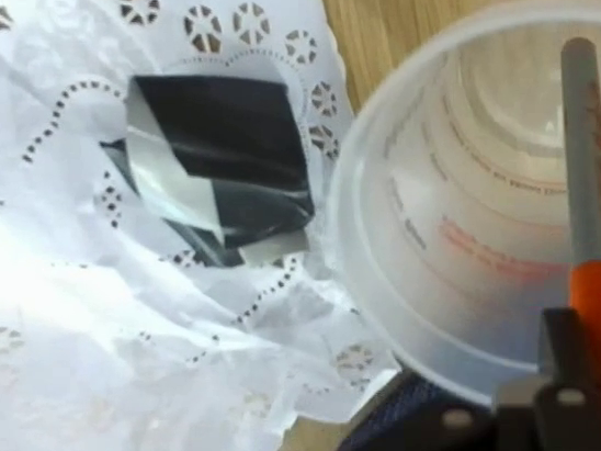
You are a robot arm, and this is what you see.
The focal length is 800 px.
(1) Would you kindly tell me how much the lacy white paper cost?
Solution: I'm sorry, but the photo can't show how much the lacy white paper cost.
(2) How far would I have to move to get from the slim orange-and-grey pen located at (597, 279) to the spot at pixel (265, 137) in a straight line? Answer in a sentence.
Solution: The distance separating the slim orange-and-grey pen located at (597, 279) and the spot at pixel (265, 137) is roughly 118 millimetres.
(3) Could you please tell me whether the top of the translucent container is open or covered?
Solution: Open, with no cover
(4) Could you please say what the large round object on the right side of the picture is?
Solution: A translucent plastic measuring cup
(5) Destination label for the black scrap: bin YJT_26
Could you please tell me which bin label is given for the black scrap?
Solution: YJT_26
